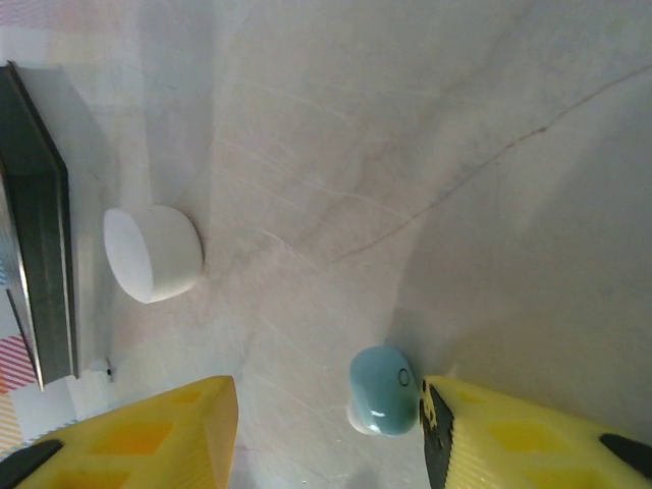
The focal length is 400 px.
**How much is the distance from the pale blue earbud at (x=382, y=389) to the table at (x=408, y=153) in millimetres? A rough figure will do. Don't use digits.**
Fifty-five millimetres.

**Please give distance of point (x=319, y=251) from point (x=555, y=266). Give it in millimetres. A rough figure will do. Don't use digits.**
Sixty-three millimetres.

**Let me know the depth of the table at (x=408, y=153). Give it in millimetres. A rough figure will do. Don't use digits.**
Eighty-eight millimetres.

